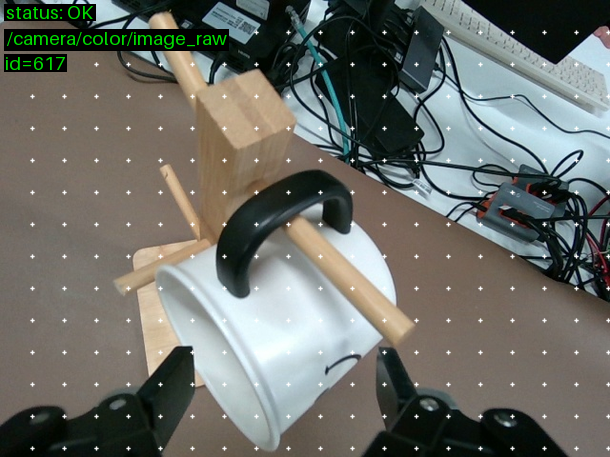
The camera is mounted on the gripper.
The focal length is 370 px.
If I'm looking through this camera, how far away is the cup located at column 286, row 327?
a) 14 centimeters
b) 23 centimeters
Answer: a
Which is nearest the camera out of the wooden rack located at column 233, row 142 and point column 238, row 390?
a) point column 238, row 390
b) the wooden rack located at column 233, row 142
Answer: b
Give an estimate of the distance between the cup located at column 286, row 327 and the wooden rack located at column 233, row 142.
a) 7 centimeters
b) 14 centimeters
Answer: a
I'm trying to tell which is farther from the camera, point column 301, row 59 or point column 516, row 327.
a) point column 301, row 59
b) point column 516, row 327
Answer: a
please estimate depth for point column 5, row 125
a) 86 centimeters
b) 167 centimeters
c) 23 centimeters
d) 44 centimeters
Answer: d
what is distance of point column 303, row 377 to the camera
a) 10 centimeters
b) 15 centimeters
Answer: b
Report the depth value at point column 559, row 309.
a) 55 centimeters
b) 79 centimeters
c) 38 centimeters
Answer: a
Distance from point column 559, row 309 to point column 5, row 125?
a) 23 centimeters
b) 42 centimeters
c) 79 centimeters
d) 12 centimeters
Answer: c
